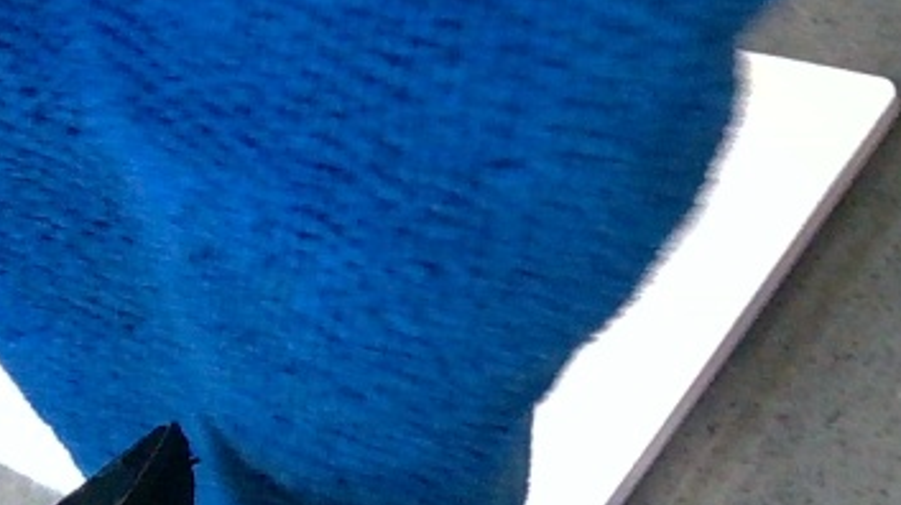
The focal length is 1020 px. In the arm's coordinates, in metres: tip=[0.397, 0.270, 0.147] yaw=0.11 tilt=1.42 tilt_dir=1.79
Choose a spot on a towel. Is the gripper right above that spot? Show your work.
Towel: at (279, 118)
Going straight down, the gripper lands at: (591, 459)
Error right in the picture ≈ 0.003 m
Error up in the picture ≈ -0.001 m
Picture right, in the arm's axes = (cos(yaw), sin(yaw)) = (cos(0.11), sin(0.11)) = (0.994, 0.110)
Picture up, in the arm's axes = (-sin(yaw), cos(yaw)) = (-0.110, 0.994)
Move = error right × picture right + error up × picture up = 0.003 × (0.994, 0.110) + (-0.001) × (-0.110, 0.994) = (0.003, -0.001) m
New position = tip + move = (0.397, 0.270) + (0.003, -0.001) = (0.400, 0.269) m
Length of the move = √(0.003² + (-0.001)²) = 0.003 m
Lined up (within 0.02 m)? 0.003 < 0.02, so yes
